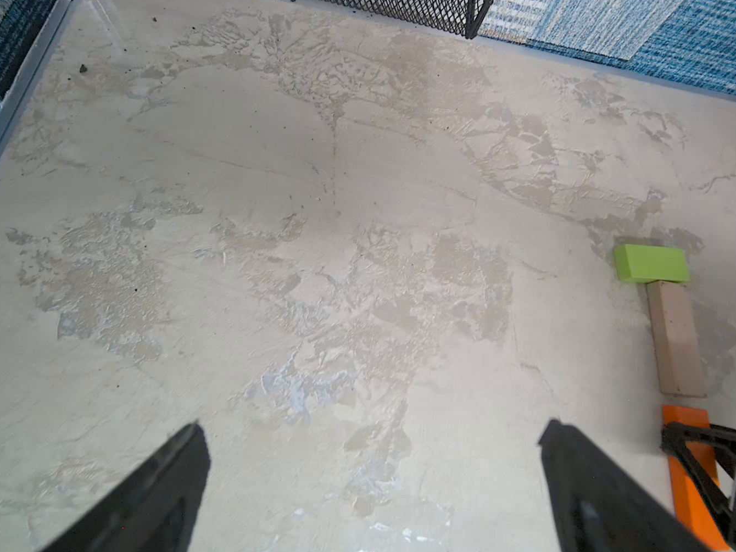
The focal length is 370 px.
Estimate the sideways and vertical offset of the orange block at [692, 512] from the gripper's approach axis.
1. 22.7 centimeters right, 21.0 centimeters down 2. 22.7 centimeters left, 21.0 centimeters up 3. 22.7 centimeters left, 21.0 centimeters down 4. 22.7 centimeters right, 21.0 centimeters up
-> 1
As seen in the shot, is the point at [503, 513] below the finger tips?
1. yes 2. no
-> 1
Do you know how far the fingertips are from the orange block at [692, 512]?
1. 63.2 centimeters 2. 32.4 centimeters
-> 2
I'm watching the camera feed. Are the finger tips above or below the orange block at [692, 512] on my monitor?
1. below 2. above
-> 2
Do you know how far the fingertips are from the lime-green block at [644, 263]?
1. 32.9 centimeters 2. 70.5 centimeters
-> 1
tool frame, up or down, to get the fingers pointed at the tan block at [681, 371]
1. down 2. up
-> 1
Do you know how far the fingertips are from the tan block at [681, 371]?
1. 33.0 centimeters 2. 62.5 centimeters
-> 1
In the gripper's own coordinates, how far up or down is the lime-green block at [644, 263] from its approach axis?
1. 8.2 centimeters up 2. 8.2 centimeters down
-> 2
